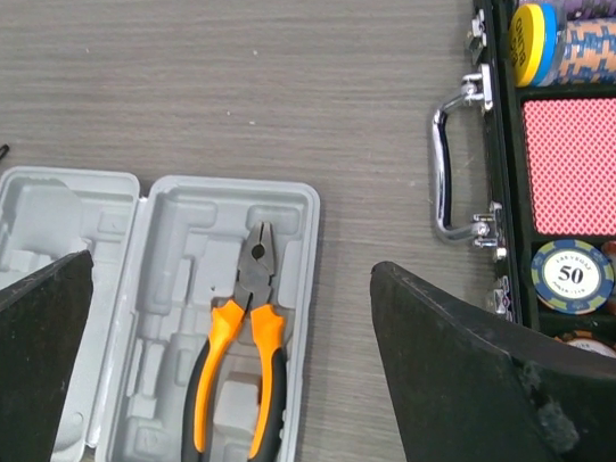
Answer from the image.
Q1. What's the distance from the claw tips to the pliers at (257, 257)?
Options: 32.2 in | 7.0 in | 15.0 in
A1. 7.0 in

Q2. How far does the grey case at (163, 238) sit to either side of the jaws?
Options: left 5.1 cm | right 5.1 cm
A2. left 5.1 cm

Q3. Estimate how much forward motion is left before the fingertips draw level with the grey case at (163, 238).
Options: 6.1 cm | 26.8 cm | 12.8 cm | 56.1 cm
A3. 12.8 cm

